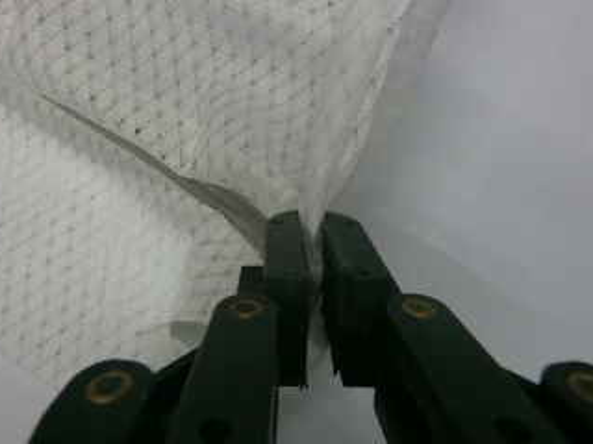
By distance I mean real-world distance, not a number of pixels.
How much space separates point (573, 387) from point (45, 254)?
0.14 m

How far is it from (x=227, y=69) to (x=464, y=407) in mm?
134

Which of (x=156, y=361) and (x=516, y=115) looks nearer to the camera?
(x=156, y=361)

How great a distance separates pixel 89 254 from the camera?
13.1cm

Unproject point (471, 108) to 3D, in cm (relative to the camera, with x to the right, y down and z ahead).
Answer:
(6.7, -4.4, 15.7)

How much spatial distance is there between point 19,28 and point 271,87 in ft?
0.33

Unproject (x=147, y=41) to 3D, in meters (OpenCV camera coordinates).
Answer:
(-0.056, -0.068, 0.148)

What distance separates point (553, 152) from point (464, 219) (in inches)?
1.72

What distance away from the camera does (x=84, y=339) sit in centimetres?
12.9

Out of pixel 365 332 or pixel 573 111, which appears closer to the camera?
pixel 365 332

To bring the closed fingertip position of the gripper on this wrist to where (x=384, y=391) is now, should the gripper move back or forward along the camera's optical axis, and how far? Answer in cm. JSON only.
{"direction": "back", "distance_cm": 4.0}

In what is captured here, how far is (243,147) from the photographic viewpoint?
0.14 meters

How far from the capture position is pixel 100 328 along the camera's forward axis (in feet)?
0.42

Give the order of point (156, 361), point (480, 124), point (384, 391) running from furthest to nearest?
point (480, 124), point (156, 361), point (384, 391)

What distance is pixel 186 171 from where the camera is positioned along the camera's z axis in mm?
133

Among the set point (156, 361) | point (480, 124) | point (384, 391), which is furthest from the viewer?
point (480, 124)

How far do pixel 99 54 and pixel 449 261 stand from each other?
152mm

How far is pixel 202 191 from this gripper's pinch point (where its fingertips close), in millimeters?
44

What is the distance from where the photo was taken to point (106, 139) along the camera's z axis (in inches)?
5.46

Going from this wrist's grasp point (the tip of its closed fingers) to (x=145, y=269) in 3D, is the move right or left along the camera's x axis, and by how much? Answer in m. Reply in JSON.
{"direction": "left", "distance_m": 0.053}

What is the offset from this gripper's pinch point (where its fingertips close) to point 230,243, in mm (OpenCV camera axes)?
(-24, -2, 15)

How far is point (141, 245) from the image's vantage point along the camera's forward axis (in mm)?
132

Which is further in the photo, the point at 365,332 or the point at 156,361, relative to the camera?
the point at 156,361

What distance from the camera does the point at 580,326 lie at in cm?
14.8

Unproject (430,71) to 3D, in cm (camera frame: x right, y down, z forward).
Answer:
(5.2, -5.9, 15.9)

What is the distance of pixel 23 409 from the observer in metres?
0.13

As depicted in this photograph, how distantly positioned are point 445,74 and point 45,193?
0.510 feet
